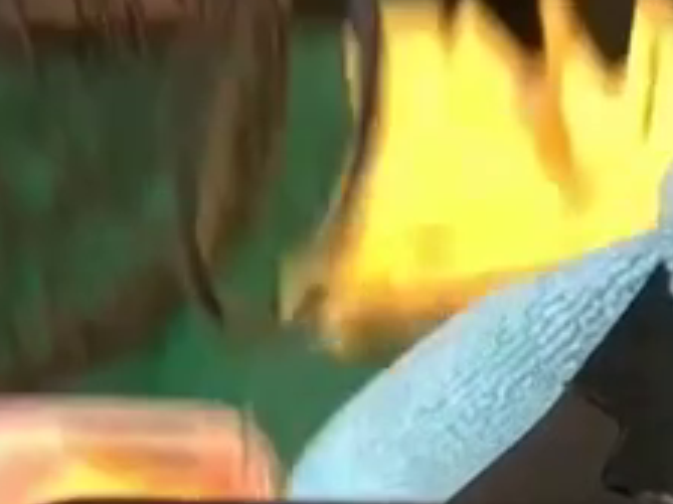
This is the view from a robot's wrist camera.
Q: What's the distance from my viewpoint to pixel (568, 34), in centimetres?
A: 36.7 cm
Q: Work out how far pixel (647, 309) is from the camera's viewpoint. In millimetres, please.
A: 89 mm
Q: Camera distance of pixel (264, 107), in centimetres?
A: 44.1 cm
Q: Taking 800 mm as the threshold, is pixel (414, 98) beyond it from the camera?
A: no
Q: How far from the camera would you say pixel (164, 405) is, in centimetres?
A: 49.7 cm
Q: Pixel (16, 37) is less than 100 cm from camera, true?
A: yes
